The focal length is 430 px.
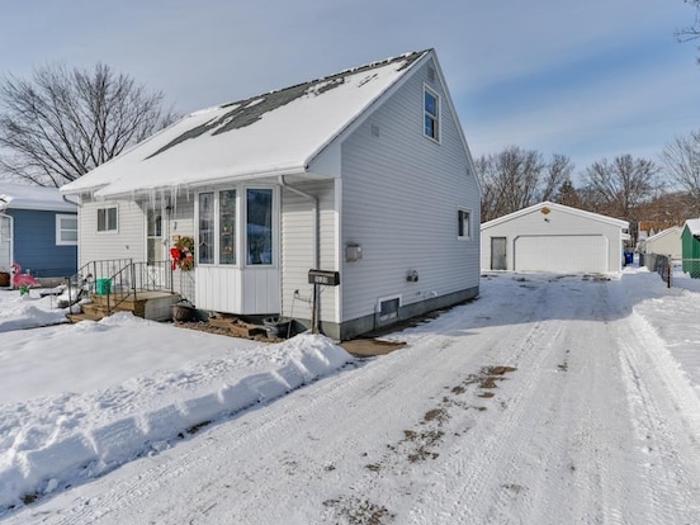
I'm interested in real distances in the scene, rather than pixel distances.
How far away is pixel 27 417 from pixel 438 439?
339 centimetres

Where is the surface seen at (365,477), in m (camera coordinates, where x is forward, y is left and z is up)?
(2.94, -0.11, -1.48)

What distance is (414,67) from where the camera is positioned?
29.9 ft

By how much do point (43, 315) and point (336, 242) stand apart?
6395 mm

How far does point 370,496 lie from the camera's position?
2708 mm

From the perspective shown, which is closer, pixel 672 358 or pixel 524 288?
pixel 672 358

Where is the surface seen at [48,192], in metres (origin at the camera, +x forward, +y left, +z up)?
(16.44, 11.86, 2.77)

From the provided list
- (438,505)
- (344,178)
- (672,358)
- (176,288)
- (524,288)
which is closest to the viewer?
(438,505)

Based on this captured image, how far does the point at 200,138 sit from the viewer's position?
10.1 metres

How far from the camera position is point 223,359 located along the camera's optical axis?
17.4ft

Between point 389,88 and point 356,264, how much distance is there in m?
3.48

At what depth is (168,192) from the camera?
799 cm

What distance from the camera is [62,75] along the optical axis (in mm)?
24480

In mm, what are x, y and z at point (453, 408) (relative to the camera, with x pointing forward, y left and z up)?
(4221, -1013, -1440)

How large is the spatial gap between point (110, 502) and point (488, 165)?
164ft

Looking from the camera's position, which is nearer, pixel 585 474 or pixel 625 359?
pixel 585 474

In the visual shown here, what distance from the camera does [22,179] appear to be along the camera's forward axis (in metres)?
24.5

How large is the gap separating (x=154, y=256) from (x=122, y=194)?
5.26ft

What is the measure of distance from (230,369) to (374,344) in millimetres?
2710

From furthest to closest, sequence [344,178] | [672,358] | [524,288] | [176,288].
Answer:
1. [524,288]
2. [176,288]
3. [344,178]
4. [672,358]

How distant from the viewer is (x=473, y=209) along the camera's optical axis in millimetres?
13313

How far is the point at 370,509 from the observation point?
2579mm

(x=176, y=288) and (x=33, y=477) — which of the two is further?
(x=176, y=288)
